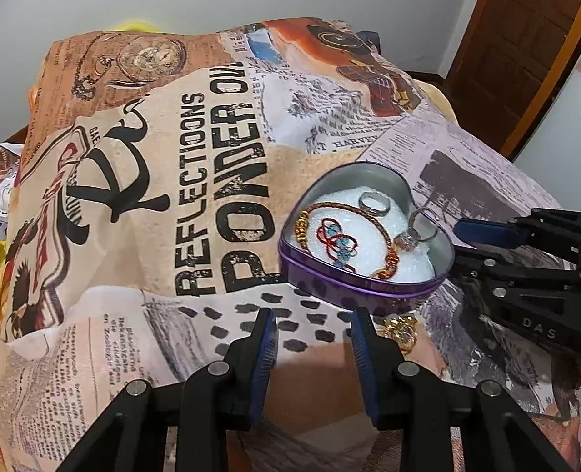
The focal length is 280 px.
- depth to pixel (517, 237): 0.14 metres
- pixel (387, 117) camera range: 0.30 metres
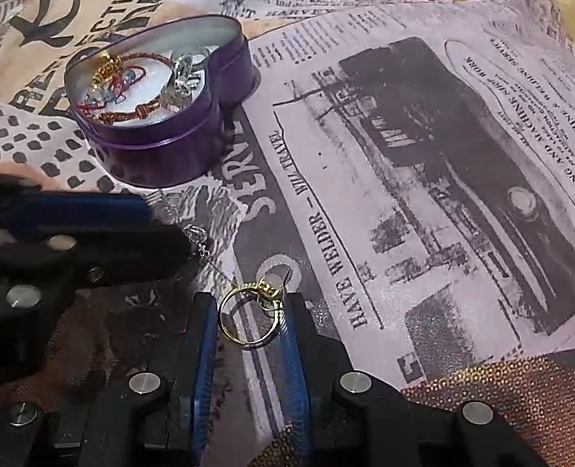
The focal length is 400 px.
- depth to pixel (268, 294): 0.13 metres
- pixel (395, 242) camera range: 0.14 metres
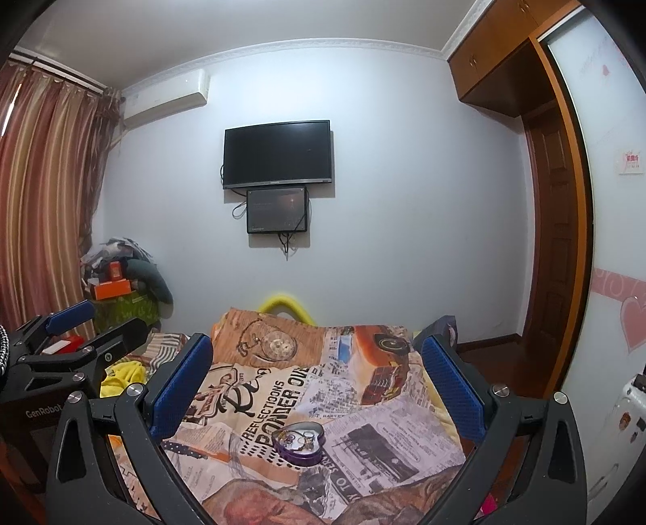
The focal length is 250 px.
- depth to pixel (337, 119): 1.50 metres
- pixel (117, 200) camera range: 1.63 metres
